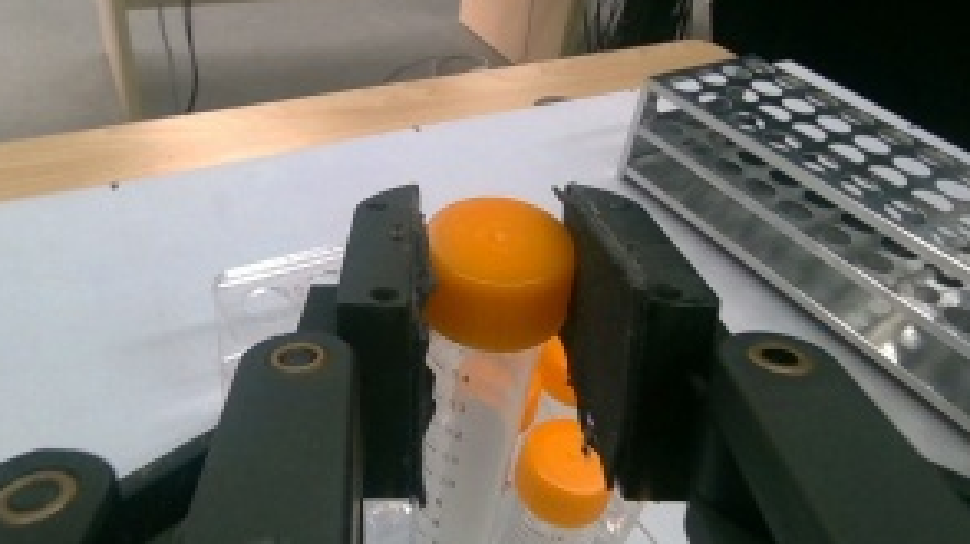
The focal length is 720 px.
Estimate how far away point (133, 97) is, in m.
1.616
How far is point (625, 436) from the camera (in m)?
0.083
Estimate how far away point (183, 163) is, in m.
0.465
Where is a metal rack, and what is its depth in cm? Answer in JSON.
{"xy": [951, 268], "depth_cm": 30.6}
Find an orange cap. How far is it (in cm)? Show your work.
Location: (562, 492)
Edges: (543, 422), (571, 524)
Span in the image = sqrt((571 - 543)**2 + (524 - 422)**2) = 106 px
Real span ~ 2.1 cm
Distance from the camera = focal length * real span / span in the image = 720 * 2.1 / 106 = 14.3 cm
